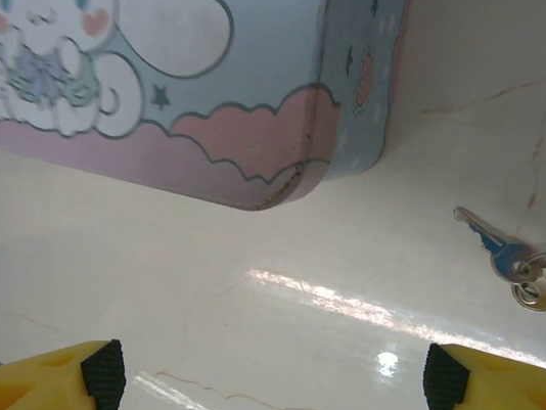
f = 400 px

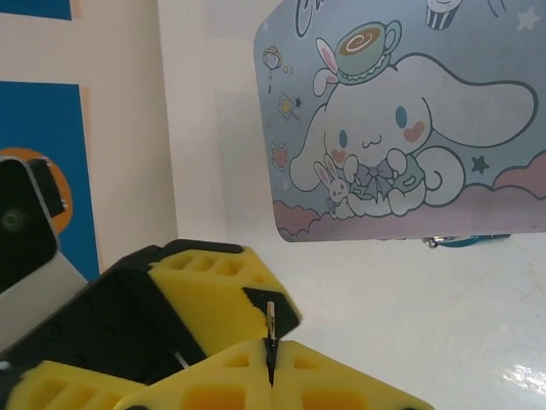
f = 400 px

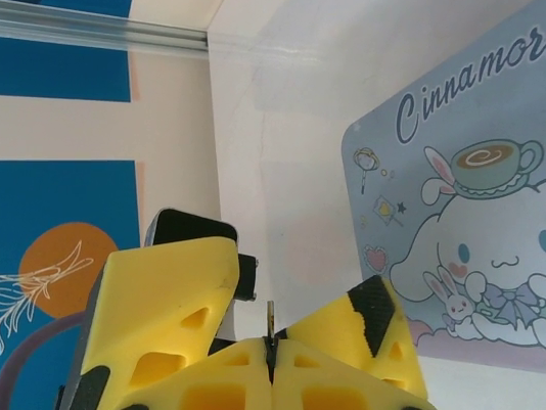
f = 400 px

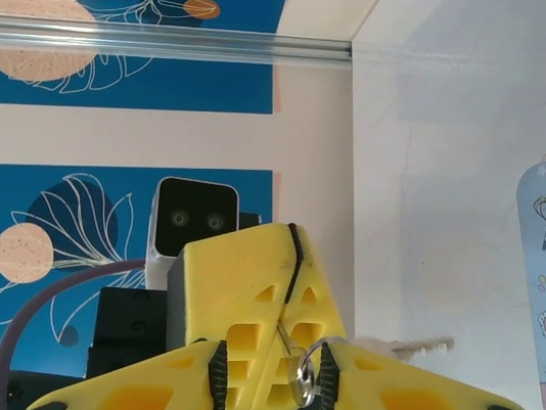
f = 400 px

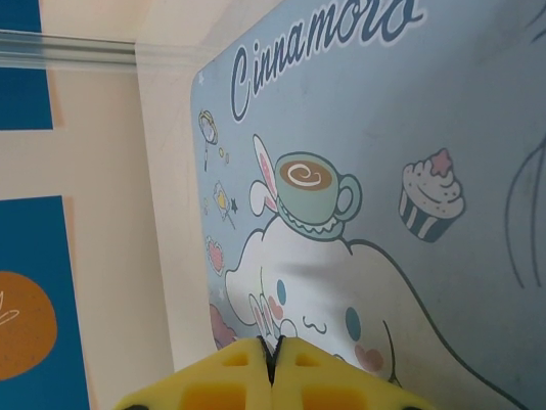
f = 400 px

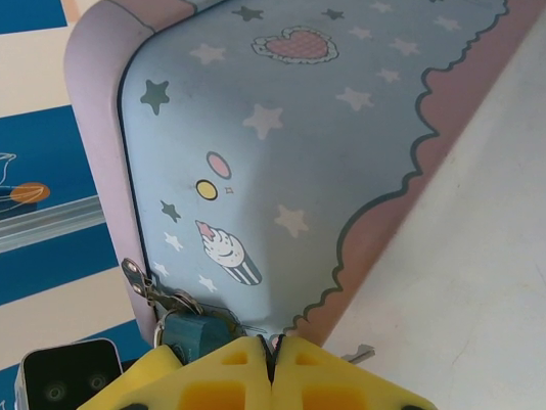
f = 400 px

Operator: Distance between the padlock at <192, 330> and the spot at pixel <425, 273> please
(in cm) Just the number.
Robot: 15
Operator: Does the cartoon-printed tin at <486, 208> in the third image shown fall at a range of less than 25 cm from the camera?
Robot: yep
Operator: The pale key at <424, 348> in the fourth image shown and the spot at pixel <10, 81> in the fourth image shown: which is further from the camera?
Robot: spot at pixel <10, 81> in the fourth image shown
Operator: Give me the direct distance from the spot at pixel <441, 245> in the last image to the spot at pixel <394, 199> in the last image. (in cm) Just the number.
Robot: 14
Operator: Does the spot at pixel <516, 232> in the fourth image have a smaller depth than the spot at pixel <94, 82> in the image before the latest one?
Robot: yep
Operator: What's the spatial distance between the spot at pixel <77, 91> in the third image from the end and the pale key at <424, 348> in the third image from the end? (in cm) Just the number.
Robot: 69
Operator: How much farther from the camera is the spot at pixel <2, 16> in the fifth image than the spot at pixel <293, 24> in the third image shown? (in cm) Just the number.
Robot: 11
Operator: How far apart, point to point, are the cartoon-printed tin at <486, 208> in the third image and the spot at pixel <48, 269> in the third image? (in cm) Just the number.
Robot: 66
